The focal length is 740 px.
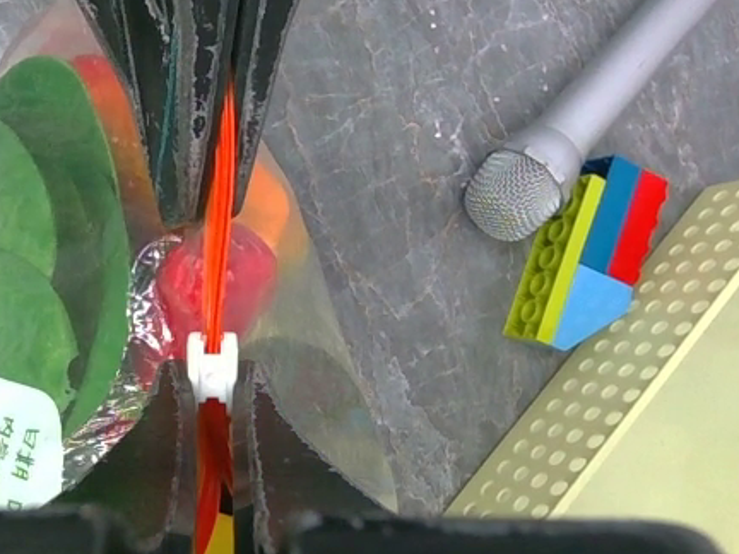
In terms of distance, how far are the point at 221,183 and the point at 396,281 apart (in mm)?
285

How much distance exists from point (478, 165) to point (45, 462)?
0.331m

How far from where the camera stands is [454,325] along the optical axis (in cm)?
43.1

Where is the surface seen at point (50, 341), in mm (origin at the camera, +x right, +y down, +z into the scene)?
(-72, 15, 157)

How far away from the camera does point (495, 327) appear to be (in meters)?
0.442

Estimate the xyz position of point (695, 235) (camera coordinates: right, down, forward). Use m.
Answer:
(0.180, -0.023, 0.461)

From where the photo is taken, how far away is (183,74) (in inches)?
4.91

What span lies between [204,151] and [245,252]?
1.41 inches

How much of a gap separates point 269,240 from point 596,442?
0.840 ft

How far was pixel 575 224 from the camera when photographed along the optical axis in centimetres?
42.5

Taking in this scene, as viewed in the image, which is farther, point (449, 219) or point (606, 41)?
point (606, 41)

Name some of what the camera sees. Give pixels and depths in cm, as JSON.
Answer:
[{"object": "red berry", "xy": [189, 286], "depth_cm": 14.7}, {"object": "white slider", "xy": [211, 365], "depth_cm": 13.0}]

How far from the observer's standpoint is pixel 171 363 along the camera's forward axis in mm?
132

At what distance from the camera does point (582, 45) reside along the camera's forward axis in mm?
466

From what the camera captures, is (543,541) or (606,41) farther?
(606,41)

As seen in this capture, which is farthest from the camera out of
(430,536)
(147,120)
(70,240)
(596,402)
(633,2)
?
(633,2)

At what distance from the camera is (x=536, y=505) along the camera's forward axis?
1.228 feet

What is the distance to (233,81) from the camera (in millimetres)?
129
